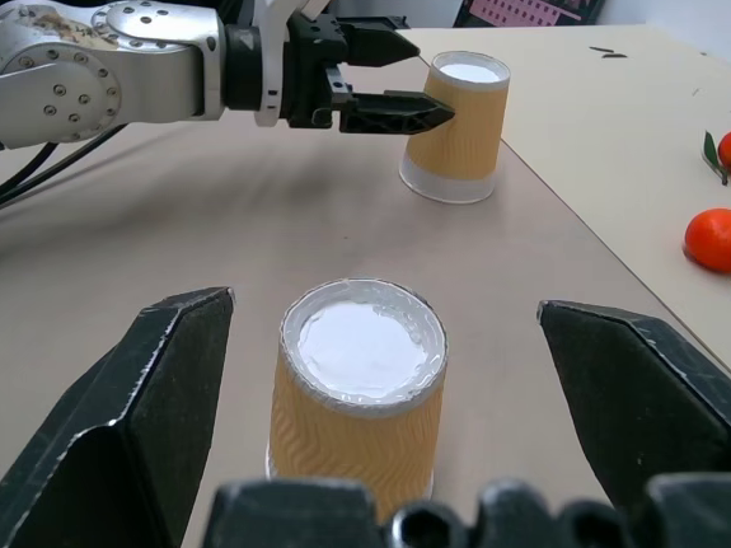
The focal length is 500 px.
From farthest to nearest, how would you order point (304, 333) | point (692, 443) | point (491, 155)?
point (491, 155) > point (304, 333) > point (692, 443)

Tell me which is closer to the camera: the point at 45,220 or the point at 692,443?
the point at 692,443

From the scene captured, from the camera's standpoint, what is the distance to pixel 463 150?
1.137ft

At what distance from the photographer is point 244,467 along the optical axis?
210 mm

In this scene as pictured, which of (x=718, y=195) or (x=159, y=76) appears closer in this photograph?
(x=159, y=76)

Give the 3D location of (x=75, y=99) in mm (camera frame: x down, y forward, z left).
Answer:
(-90, 254, 149)

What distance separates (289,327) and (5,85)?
199 mm

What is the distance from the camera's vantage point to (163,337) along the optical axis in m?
0.069

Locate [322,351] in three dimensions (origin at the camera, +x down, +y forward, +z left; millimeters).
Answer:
(25, 160, 14)

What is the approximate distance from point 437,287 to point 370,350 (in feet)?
0.504

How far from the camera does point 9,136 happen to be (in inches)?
9.96

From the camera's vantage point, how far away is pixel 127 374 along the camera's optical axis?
2.46 inches

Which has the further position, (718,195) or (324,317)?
(718,195)

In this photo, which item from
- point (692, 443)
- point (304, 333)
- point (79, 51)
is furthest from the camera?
point (79, 51)

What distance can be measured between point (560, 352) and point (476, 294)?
0.707 ft

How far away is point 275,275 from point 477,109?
170 millimetres

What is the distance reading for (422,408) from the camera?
156 millimetres

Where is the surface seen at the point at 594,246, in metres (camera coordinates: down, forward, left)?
(-0.020, 0.355, -0.161)

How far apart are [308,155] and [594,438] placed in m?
0.350

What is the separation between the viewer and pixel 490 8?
1.013 metres

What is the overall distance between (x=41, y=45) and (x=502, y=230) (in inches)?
11.44

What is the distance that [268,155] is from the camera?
393mm

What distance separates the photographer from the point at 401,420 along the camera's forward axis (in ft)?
0.500
